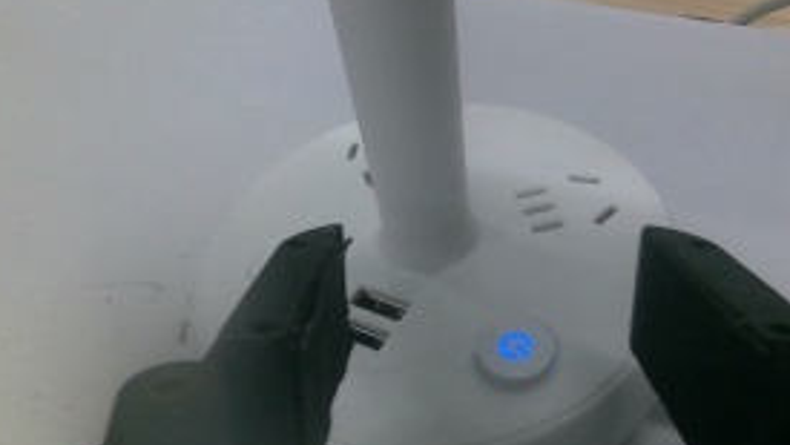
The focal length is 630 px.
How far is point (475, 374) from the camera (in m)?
0.12
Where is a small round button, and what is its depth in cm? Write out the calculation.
Pixel: (515, 354)
Edges: (478, 353), (555, 353)
Apparent span = 555 - 478 = 77 px
Physical span ≈ 1.5 cm
Distance from the camera = focal length * physical span / apparent span = 630 * 1.5 / 77 = 12.3 cm
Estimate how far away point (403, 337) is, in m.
0.13
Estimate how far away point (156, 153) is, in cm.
23.8
